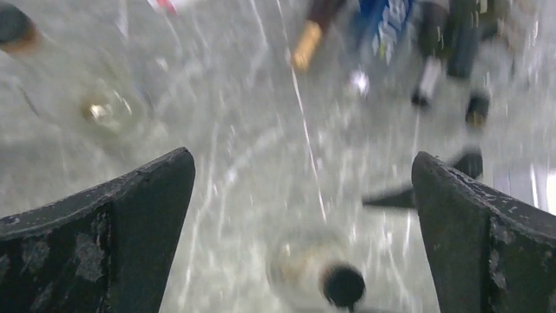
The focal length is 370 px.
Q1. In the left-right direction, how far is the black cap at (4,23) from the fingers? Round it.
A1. 8 inches to the left.

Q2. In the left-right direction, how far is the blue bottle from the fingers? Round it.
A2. 4 inches to the right.

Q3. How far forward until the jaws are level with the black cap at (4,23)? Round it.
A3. 5 inches.

